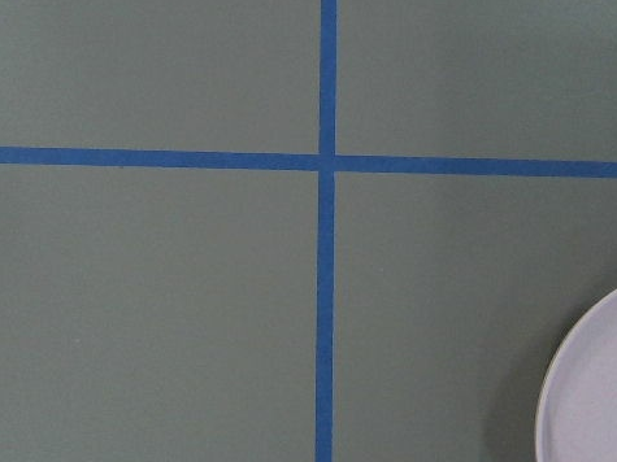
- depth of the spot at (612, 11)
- 393mm.
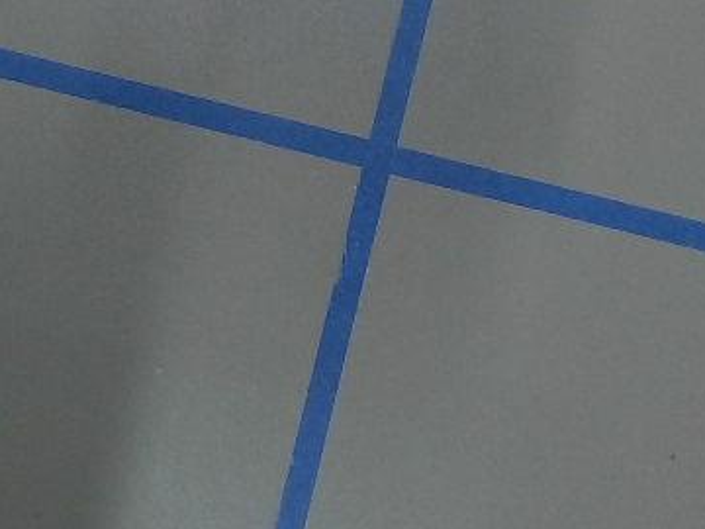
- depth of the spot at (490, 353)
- 327mm.
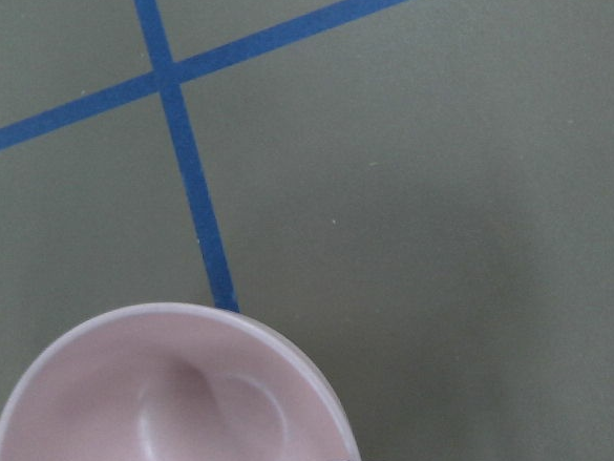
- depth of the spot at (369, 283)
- 197mm.
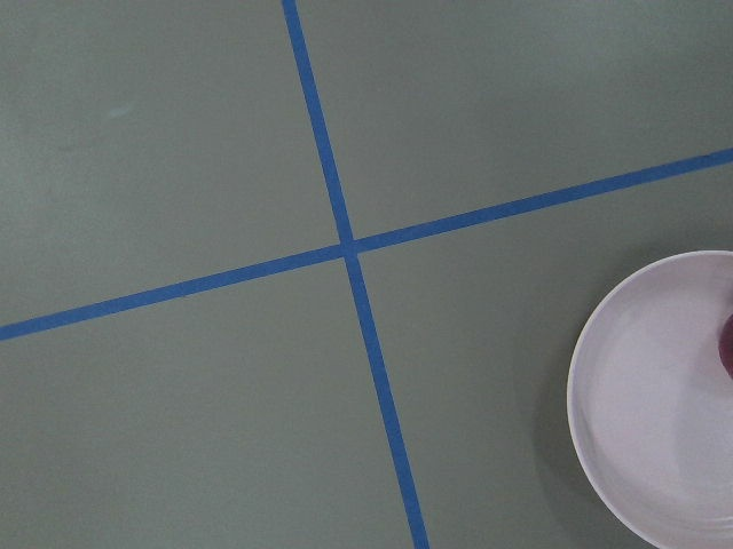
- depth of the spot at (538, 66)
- 396mm.
